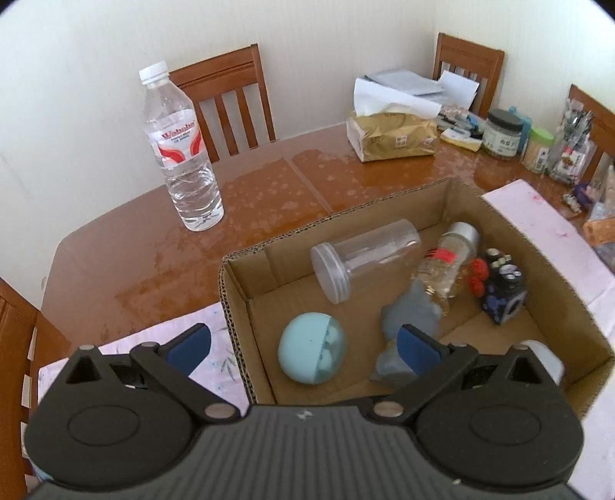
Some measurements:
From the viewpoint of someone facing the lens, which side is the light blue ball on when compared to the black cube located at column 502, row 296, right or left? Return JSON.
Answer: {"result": "right"}
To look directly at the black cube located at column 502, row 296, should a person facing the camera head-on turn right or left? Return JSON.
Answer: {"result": "left"}
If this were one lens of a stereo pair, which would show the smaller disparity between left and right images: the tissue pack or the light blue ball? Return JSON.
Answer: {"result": "the tissue pack"}
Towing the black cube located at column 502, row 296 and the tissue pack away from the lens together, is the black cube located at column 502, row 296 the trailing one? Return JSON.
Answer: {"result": "yes"}
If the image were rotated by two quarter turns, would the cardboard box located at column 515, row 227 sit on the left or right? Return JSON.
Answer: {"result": "left"}
